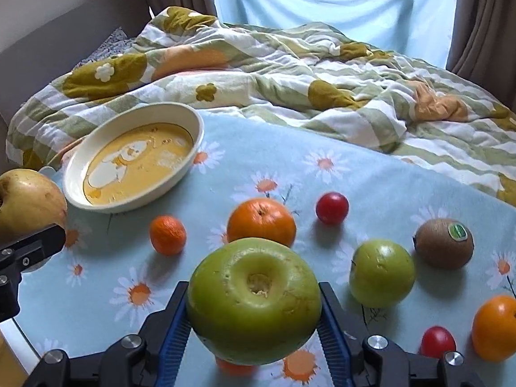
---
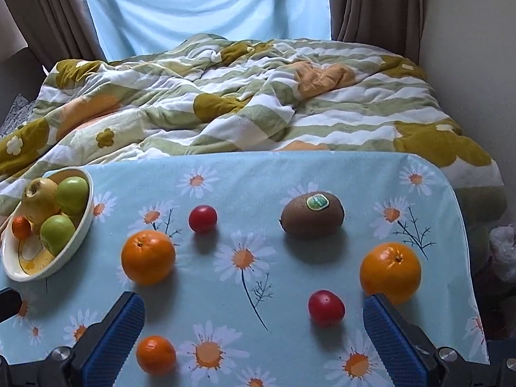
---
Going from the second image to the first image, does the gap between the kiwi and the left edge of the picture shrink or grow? grow
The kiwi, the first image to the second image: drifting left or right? left
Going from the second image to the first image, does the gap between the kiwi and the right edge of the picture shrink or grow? shrink
